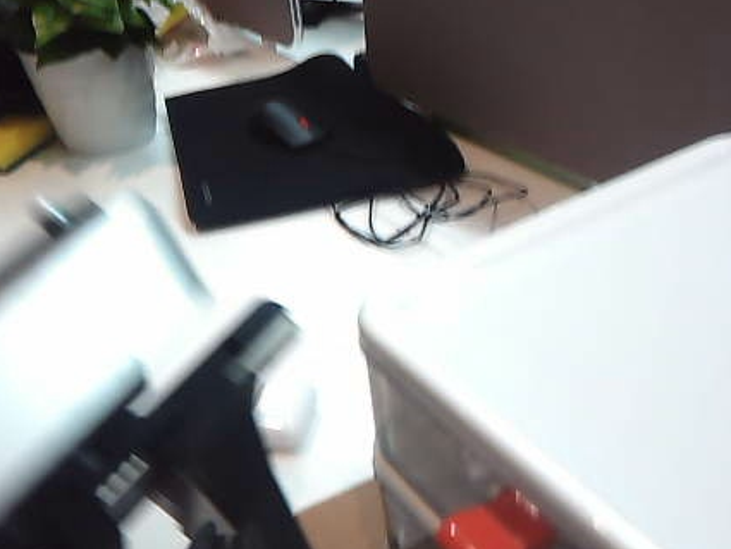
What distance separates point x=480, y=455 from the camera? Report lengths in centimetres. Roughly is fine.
18
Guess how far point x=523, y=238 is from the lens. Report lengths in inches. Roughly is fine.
9
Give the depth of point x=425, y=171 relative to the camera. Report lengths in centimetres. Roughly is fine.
80
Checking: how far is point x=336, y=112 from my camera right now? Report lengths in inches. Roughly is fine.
36
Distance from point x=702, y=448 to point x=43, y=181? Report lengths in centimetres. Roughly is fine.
86
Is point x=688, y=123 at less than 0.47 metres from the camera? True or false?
False.
